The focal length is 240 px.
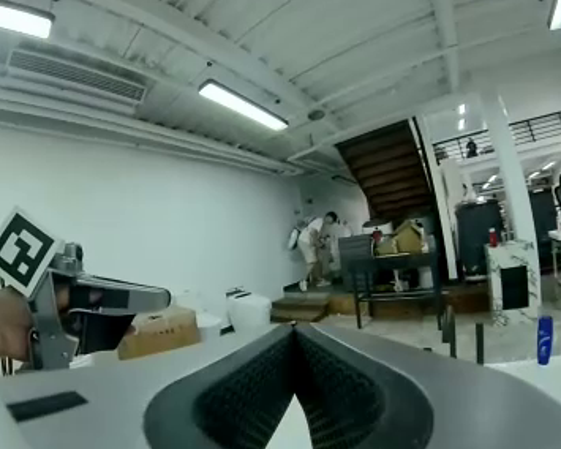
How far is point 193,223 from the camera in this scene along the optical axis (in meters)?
3.37

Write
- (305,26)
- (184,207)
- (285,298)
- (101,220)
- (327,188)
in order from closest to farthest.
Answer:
1. (305,26)
2. (101,220)
3. (184,207)
4. (285,298)
5. (327,188)

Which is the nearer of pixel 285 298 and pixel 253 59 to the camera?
pixel 253 59

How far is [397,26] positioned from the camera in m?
1.69

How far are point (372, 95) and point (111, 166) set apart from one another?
357.0 centimetres

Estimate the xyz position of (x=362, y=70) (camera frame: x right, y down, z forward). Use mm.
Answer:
(958, -1795, 2380)

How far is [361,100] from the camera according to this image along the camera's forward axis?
308.2 cm

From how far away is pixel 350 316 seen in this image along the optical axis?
344.3 cm

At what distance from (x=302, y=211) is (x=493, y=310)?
4.21m

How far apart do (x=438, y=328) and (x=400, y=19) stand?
3273mm

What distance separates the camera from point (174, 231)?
311.8cm

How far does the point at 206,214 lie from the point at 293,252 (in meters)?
2.20

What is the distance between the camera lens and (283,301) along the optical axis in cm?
418.1

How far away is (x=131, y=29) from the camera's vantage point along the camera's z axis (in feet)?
4.74

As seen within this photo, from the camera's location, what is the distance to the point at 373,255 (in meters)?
3.44

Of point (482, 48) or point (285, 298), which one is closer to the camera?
point (482, 48)

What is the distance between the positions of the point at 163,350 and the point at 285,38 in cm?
303.4

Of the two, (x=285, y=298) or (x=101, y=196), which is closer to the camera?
(x=101, y=196)

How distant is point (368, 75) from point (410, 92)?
865 mm

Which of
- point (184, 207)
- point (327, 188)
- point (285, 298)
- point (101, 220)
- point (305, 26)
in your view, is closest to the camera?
point (305, 26)

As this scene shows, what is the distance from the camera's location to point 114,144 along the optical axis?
2.56 metres

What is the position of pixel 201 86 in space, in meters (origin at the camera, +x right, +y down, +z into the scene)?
(-0.749, -1.268, 1.964)

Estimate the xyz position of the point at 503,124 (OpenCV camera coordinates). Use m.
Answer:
(2.788, -1.195, 2.148)
